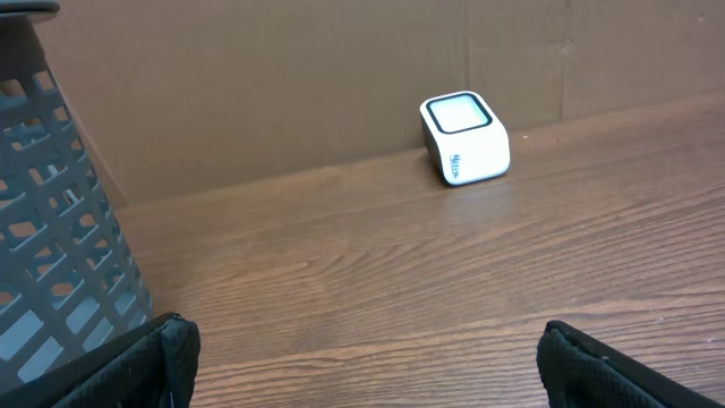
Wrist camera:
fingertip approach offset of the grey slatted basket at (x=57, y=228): 13 centimeters
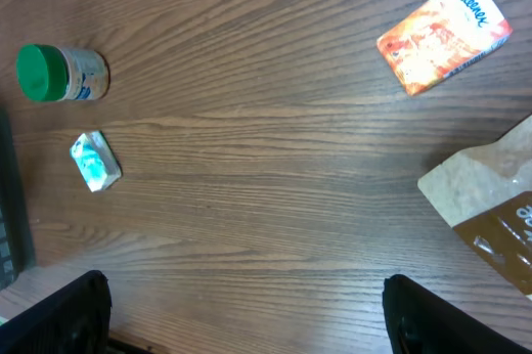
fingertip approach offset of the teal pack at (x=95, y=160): 34 centimeters
